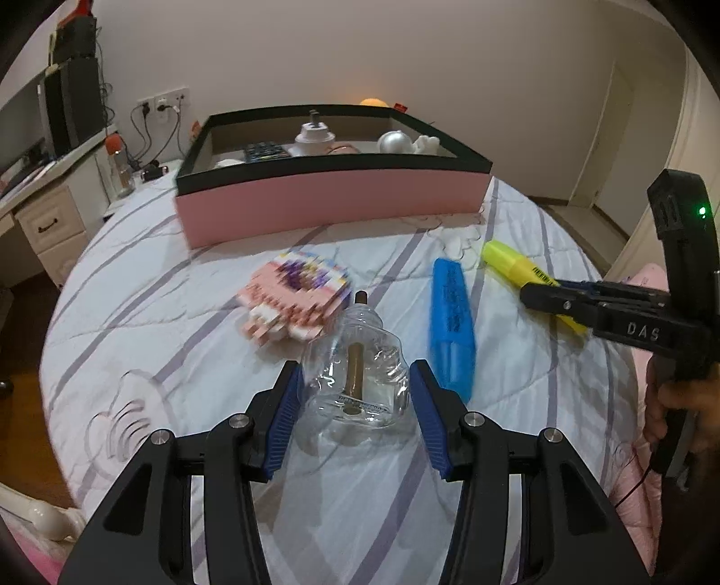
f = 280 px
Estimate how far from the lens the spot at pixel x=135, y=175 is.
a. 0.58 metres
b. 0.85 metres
b. 0.85 metres
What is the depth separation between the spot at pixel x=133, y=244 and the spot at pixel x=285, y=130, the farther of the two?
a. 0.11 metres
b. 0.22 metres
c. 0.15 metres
c. 0.15 metres
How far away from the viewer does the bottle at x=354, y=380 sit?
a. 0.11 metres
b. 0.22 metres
a. 0.11 metres
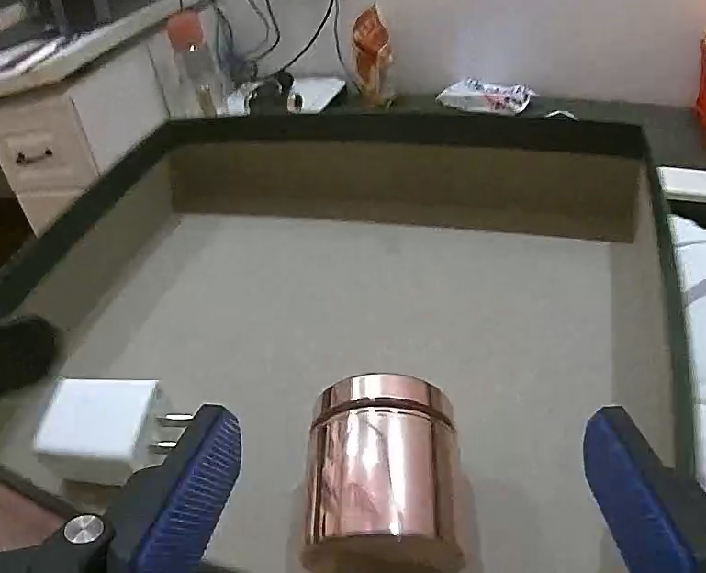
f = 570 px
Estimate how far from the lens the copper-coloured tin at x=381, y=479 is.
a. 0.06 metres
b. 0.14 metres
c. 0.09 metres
b. 0.14 metres
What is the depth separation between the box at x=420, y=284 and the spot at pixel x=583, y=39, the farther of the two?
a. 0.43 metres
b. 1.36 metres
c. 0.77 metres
c. 0.77 metres
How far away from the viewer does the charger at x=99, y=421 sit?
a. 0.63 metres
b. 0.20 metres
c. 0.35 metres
b. 0.20 metres
